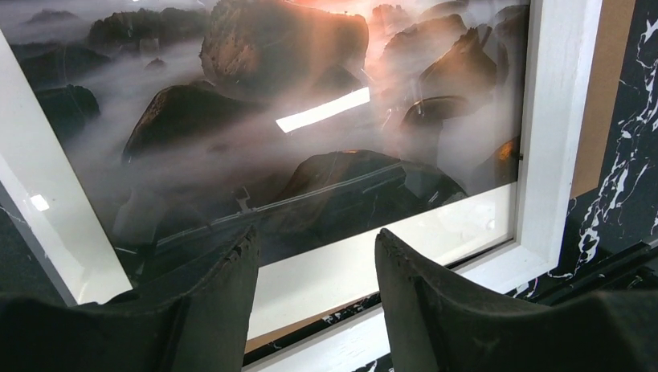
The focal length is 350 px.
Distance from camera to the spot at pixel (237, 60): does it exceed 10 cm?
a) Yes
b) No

a) Yes

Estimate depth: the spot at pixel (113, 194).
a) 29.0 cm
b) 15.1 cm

b) 15.1 cm

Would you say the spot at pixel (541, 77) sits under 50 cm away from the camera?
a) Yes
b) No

a) Yes

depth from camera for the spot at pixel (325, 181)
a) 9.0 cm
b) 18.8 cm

b) 18.8 cm

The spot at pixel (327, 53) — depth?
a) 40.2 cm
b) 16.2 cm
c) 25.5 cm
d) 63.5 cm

b) 16.2 cm

